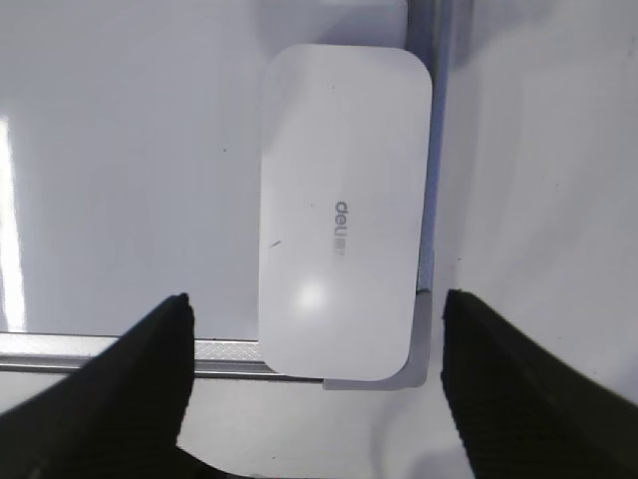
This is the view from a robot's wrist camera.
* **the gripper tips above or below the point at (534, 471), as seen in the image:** above
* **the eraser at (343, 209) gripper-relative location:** right by 0.011 meters, then up by 0.003 meters, then forward by 0.065 meters
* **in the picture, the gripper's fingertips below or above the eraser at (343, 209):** below
